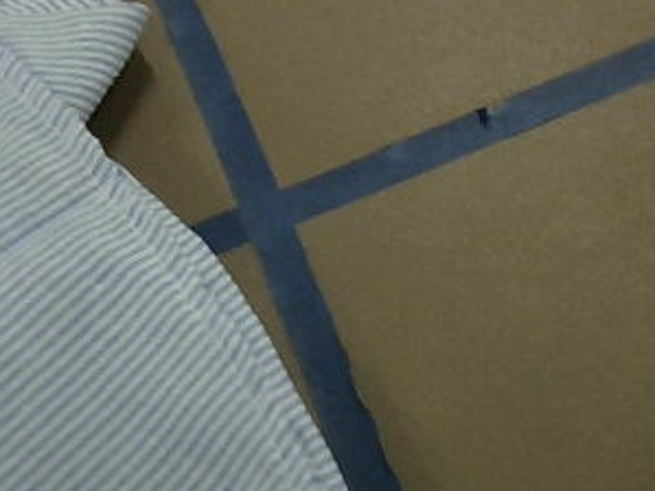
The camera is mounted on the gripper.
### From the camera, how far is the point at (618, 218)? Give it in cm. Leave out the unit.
20.2

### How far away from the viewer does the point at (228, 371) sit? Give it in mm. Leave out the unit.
187

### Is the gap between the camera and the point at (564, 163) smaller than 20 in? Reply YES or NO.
YES

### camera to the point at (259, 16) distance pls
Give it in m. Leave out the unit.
0.248

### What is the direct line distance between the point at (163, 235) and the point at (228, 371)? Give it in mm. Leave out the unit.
34

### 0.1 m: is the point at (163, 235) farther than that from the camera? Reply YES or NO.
YES

